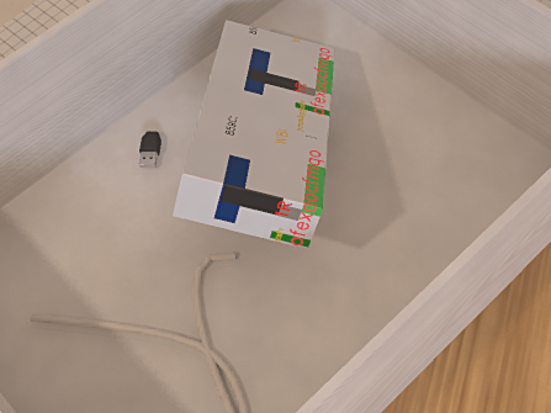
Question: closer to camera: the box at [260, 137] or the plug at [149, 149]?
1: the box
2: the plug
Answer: 1

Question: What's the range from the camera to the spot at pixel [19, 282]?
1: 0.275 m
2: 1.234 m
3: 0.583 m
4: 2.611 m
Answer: 3

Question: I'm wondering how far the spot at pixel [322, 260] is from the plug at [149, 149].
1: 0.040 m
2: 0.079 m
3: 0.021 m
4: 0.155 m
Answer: 4

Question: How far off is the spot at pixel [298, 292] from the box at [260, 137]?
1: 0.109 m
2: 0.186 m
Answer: 1

